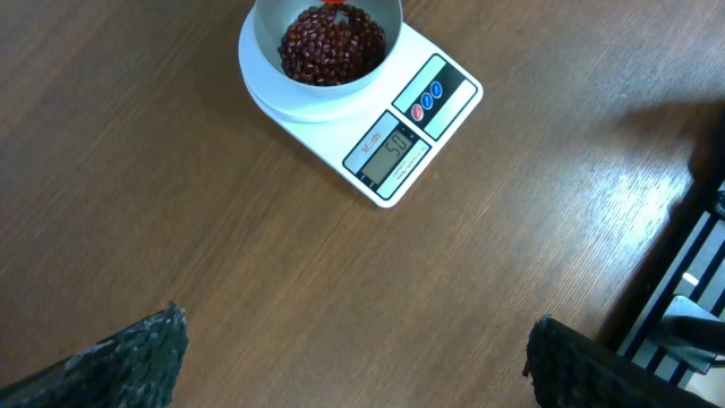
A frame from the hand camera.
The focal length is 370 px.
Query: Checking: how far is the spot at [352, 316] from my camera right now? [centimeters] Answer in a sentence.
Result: Along the camera's viewing axis, the spot at [352, 316] is 33.9 cm out.
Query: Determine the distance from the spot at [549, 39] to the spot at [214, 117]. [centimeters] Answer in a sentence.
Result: From the spot at [549, 39] to the spot at [214, 117] it is 35.1 cm.
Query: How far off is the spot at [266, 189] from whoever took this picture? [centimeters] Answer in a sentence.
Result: In this image, the depth of the spot at [266, 189] is roughly 35.9 cm.
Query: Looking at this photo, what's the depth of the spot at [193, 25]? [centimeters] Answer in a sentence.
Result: Measured from the camera, the spot at [193, 25] is 38.9 cm away.
